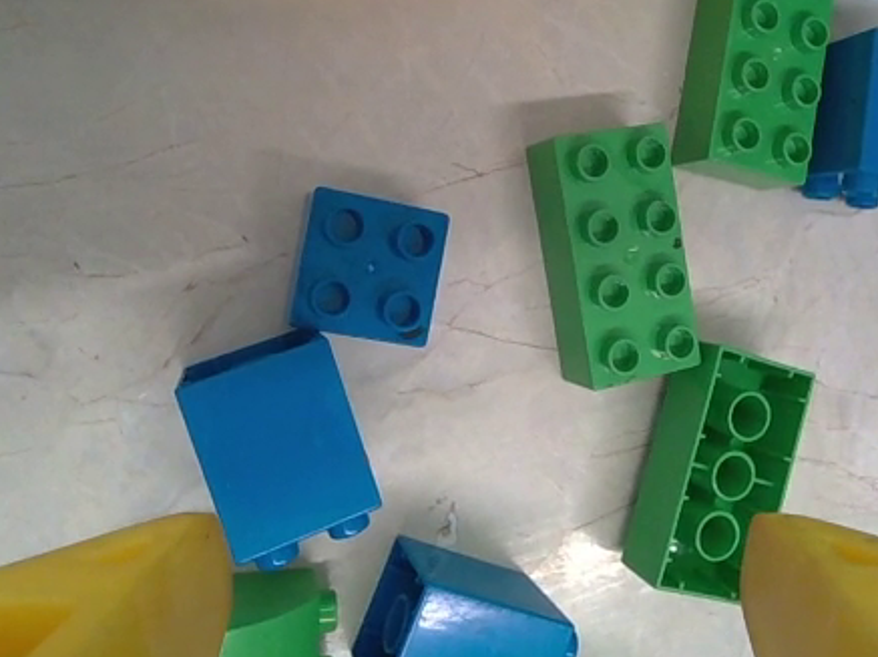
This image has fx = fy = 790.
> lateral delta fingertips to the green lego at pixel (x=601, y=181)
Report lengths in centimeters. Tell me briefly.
Probably 2.9 cm to the right.
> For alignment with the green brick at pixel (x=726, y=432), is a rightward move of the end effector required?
Yep.
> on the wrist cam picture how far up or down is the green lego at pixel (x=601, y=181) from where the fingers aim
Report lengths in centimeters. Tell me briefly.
About 0.4 cm up.
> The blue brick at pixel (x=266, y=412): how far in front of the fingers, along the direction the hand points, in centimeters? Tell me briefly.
Around 6.2 cm to go.
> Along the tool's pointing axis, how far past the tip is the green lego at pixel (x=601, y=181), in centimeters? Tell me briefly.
That'd be 11.6 cm.
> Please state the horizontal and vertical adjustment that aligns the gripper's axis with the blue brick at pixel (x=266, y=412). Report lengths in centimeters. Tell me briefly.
Go 4.4 cm to the left and 2.6 cm down.
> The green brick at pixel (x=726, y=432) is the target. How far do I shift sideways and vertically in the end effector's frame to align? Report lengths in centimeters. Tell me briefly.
It's 6.4 cm to the right and 5.9 cm down.
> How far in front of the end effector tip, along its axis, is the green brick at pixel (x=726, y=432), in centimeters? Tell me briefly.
9.8 cm ahead.
